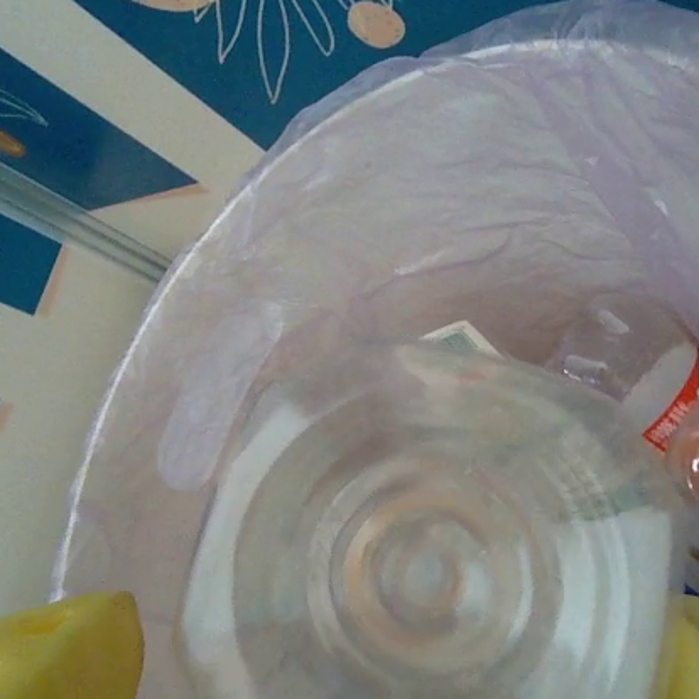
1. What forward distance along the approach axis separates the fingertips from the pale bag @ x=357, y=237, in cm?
Looking down the gripper's axis, the fingertips are behind the pale bag @ x=357, y=237 by 20.0 cm.
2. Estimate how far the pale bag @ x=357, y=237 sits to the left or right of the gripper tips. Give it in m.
Seen from the wrist camera, the pale bag @ x=357, y=237 is offset from the fingertips by 0.015 m left.
